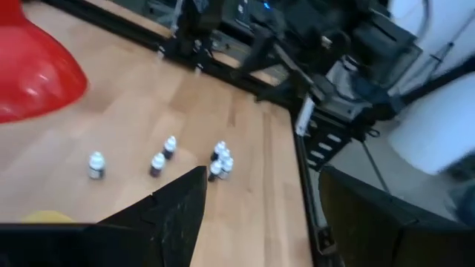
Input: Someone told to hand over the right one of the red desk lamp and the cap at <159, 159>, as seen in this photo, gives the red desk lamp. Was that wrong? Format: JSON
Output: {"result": "yes"}
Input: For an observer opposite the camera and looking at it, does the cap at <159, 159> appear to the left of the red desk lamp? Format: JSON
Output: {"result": "yes"}
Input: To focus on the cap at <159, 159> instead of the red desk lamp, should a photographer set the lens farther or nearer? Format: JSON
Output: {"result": "farther"}
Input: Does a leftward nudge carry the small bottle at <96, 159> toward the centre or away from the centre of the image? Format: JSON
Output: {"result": "away from the centre"}
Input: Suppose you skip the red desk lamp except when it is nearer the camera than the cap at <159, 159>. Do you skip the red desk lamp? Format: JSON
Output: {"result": "no"}
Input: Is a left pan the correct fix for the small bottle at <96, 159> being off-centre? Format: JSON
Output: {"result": "yes"}
